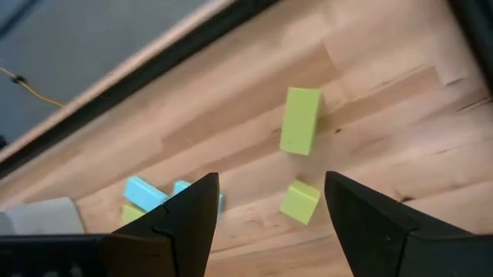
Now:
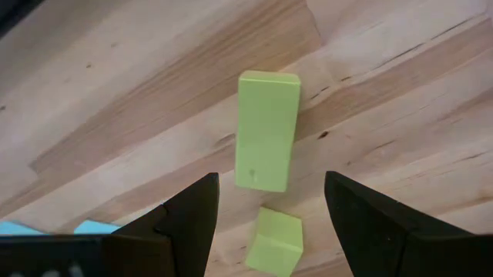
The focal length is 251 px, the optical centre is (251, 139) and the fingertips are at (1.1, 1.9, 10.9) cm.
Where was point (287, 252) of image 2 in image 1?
[307, 201]
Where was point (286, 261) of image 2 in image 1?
[306, 208]
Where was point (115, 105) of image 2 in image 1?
[218, 106]
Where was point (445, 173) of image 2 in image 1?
[423, 163]
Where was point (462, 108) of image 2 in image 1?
[427, 118]
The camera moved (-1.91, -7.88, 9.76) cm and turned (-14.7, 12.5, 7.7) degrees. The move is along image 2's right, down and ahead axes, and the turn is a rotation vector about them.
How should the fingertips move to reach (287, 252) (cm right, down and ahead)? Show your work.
In image 1: (307, 201)
Lens distortion: small
With the camera's turn undone = (307, 201) rotated by (14.7, -12.5, -7.7) degrees = (254, 131)
Shift in y = 131 - 252 = -121 px
Pixels from centre = 131 - 139 = -8 px
Depth = (focal length * move down - pixels from centre * move ahead) / shift = (251 * (-7.88) - (-8) * 9.76) / (-121) = (-1977.88 - (-78.08)) / (-121) = -1899.8 / (-121) = 15.7 cm
Right of the camera = (x - centre x) * depth / focal length = (287 - 251) * 15.7 / 251 = 2.3 cm
Down from the camera = (y - centre y) * depth / focal length = (252 - 139) * 15.7 / 251 = 7.1 cm
From the fingertips = (right, down, depth) - fingertips = (2.3, 7.1, 15.7) - (1.1, 1.9, 10.9) = (1.2, 5.2, 4.8) cm
If I closed now, would that point be between the fingertips? no
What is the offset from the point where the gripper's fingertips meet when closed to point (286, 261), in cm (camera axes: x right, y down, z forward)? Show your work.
In image 1: (306, 208)
Lens distortion: small
With the camera's turn undone = (306, 208) rotated by (14.7, -12.5, -7.7) degrees = (253, 137)
Shift in y = 137 - 261 = -124 px
Pixels from centre = 137 - 139 = -2 px
Depth = (focal length * move down - pixels from centre * move ahead) / shift = (251 * (-7.88) - (-2) * 9.76) / (-124) = (-1977.88 - (-19.52)) / (-124) = -1958.36 / (-124) = 15.8 cm
Right of the camera = (x - centre x) * depth / focal length = (286 - 251) * 15.8 / 251 = 2.2 cm
Down from the camera = (y - centre y) * depth / focal length = (261 - 139) * 15.8 / 251 = 7.7 cm
From the fingertips = (right, down, depth) - fingertips = (2.2, 7.7, 15.8) - (1.1, 1.9, 10.9) = (1.1, 5.8, 4.9) cm
If I closed now, would that point be between the fingertips? no
